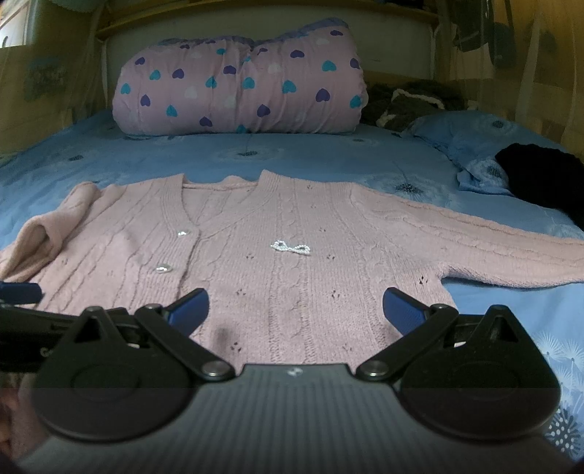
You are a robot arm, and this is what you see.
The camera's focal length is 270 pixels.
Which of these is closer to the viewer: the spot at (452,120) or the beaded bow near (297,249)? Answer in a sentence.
Comparing the spot at (452,120) with the beaded bow near (297,249), the nearer to the camera is the beaded bow near (297,249).
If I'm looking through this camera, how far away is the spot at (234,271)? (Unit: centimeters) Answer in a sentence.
Relative to the camera, the spot at (234,271) sits at a depth of 23.4 cm.
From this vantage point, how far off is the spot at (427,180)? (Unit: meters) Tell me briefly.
The spot at (427,180) sits 0.487 m from the camera.
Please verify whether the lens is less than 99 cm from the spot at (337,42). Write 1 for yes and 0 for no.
1
